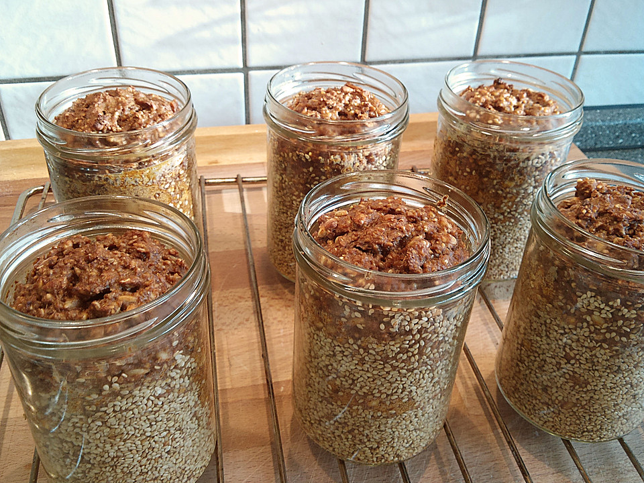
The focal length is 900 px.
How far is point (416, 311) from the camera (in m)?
0.476
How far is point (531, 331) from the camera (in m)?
0.549
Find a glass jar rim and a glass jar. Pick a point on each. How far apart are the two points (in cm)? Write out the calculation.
Glass jar rim: pixel (384, 276), depth: about 46.5 cm
Glass jar: pixel (380, 328), depth: about 47.9 cm
Gap in the image plane: about 2.8 cm
Depth gap = 47.9 - 46.5 = 1.4 cm
Distance = sqrt(gap in the image plane^2 + depth gap^2) = sqrt(2.8^2 + 1.4^2) = 3.1 cm
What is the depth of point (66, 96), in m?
0.631
